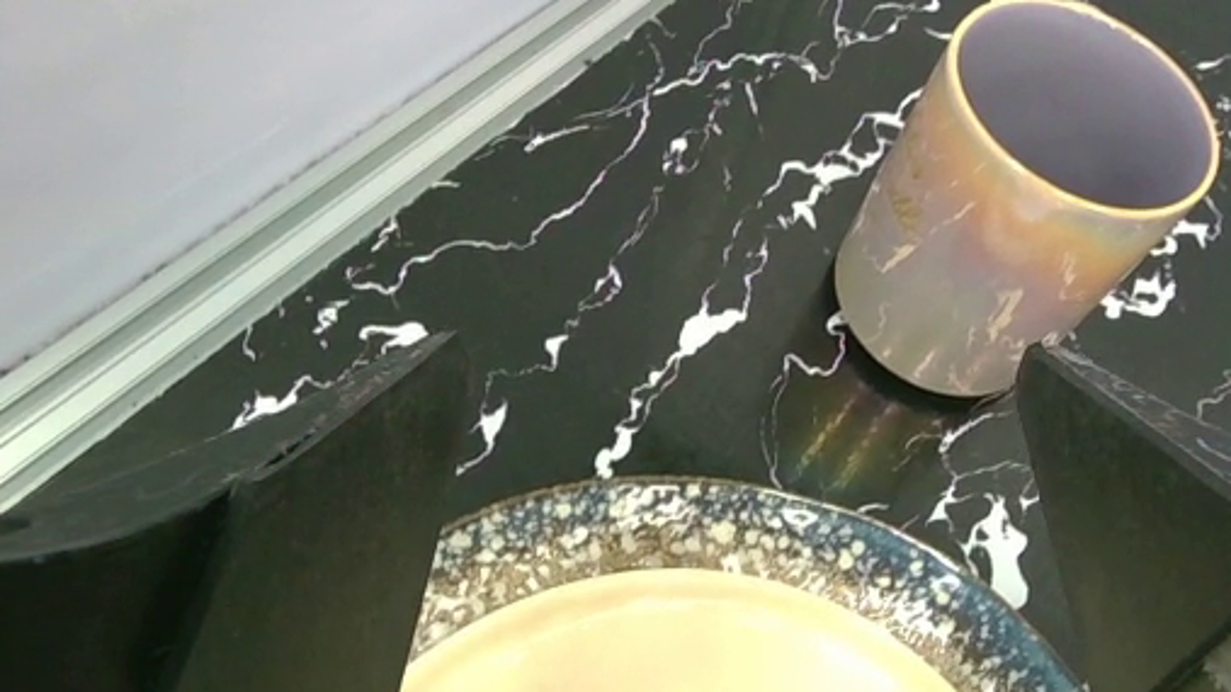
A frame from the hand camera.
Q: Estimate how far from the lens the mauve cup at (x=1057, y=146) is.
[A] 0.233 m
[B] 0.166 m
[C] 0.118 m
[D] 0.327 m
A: [D]
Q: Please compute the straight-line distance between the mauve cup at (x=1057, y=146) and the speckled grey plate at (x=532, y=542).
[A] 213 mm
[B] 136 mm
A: [A]
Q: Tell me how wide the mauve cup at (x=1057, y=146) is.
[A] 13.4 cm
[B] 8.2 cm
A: [B]
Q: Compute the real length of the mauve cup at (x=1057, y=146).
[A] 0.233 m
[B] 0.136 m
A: [B]
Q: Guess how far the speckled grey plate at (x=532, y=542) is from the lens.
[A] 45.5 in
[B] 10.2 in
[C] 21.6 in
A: [B]
